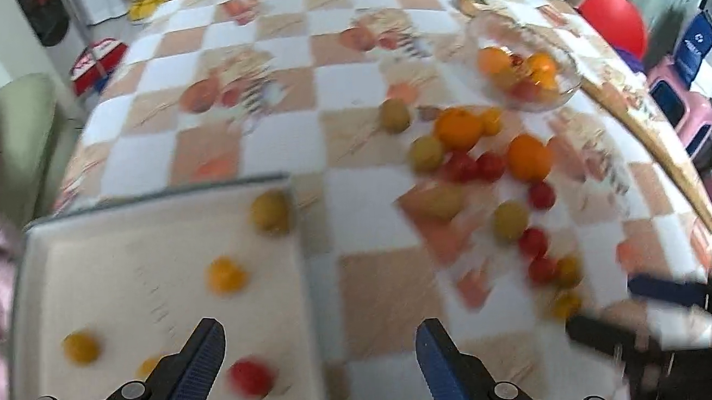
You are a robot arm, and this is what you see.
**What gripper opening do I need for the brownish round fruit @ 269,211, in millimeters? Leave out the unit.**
25

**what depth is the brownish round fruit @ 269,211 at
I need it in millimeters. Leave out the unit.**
199

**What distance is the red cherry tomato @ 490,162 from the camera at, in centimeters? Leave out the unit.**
22

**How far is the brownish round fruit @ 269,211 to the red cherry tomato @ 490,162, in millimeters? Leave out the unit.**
161

